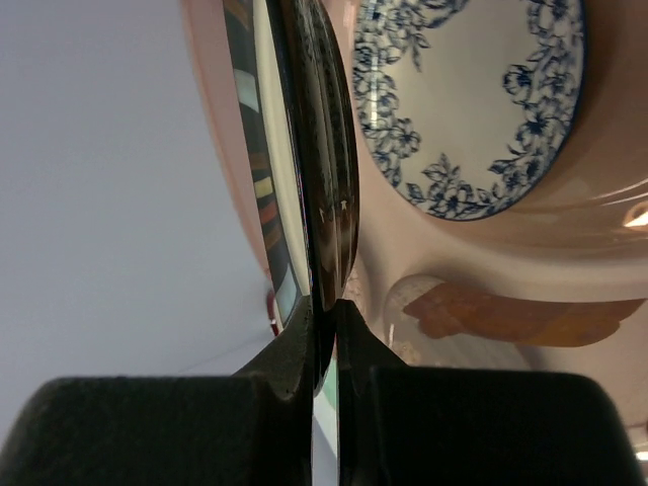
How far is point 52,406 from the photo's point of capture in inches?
1.30

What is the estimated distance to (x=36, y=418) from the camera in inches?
1.28

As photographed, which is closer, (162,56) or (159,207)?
(162,56)

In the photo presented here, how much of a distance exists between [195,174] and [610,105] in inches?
17.87

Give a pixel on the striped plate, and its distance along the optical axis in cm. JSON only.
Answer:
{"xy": [309, 152], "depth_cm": 11.6}

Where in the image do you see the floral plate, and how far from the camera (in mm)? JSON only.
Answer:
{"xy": [476, 91], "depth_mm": 296}

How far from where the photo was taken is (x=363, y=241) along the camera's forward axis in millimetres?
511

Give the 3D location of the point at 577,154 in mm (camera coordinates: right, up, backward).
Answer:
(158, 58, -250)

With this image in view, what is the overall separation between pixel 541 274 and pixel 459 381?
306mm

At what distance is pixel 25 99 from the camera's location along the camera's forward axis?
0.36 m

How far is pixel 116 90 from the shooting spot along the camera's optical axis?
394mm

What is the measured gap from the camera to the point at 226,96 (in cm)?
37.9

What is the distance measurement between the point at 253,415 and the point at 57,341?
808 mm

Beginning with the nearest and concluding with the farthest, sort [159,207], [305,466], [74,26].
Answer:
[305,466] < [74,26] < [159,207]

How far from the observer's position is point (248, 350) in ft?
3.49

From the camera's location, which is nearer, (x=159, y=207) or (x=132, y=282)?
(x=159, y=207)

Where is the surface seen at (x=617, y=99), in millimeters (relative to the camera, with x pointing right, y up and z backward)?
(163, 83, -223)

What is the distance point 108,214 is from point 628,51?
1.786 ft

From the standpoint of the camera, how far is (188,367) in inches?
40.09
